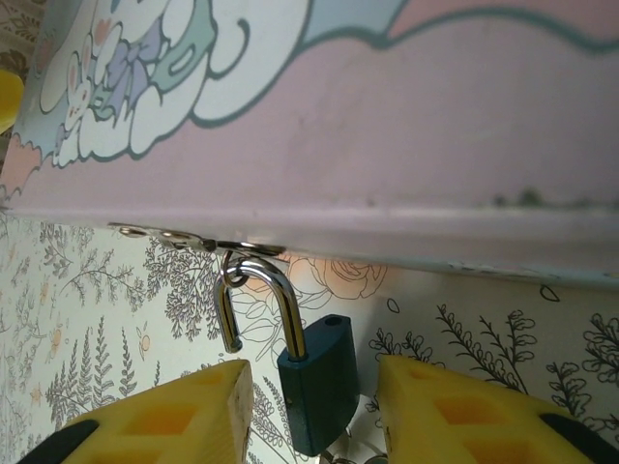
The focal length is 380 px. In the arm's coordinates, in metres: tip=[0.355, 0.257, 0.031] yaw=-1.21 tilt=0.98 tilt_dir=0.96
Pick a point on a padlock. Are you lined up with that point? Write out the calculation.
Padlock: pixel (324, 407)
Going straight down, the gripper lands at: (317, 375)
Offset right in the picture ~ 0.000 m
Offset up in the picture ~ -0.008 m
Picture right, in the arm's axes = (cos(yaw), sin(yaw)) = (cos(-1.21), sin(-1.21)) = (0.353, -0.936)
Picture up, in the arm's axes = (-sin(yaw), cos(yaw)) = (0.936, 0.353)
Move = offset right * picture right + offset up * picture up = 0.000 * (0.353, -0.936) + (-0.008) * (0.936, 0.353) = (-0.007, -0.003) m
New position = tip + move = (0.355, 0.257) + (-0.007, -0.003) = (0.348, 0.254) m
Length of the move = sqrt((-0.007)**2 + (-0.003)**2) = 0.008 m
Lined up (within 0.02 m)? 0.008 < 0.02, so yes
